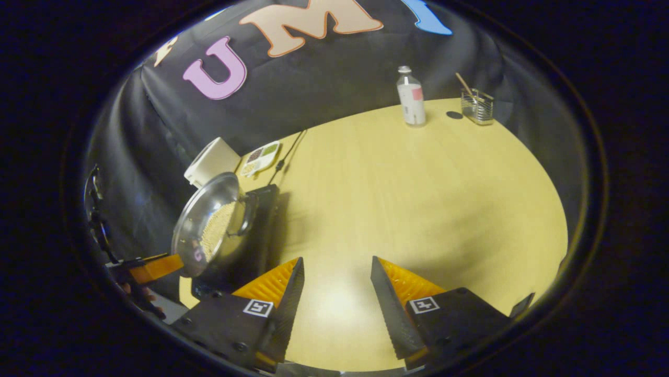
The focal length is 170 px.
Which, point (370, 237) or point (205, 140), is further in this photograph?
point (205, 140)

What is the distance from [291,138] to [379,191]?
428mm

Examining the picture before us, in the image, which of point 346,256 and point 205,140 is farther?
point 205,140

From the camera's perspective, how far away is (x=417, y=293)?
8.1 cm

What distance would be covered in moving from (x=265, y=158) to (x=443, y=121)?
1.877 feet

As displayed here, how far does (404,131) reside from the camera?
395 millimetres

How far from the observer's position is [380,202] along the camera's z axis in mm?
292

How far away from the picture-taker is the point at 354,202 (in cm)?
31.3

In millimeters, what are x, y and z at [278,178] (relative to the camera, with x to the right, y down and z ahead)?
(-155, -45, 444)

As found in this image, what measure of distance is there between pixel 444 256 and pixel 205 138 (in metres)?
0.880

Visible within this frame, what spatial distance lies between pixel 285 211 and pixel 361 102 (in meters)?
0.465

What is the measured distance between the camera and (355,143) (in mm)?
429

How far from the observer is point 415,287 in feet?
0.288

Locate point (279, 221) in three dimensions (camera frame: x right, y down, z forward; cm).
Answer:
(-12.0, 7.1, 34.8)

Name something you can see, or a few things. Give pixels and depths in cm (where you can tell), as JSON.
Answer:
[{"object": "wire holder", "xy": [477, 106]}, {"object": "small bottle", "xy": [411, 97], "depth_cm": 30.8}, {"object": "pot", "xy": [209, 225], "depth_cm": 32.2}, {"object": "cooktop", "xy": [264, 225], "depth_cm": 27.7}]

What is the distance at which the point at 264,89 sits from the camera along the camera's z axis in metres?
0.425

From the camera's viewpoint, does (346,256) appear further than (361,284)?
Yes

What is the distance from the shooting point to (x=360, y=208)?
299 mm
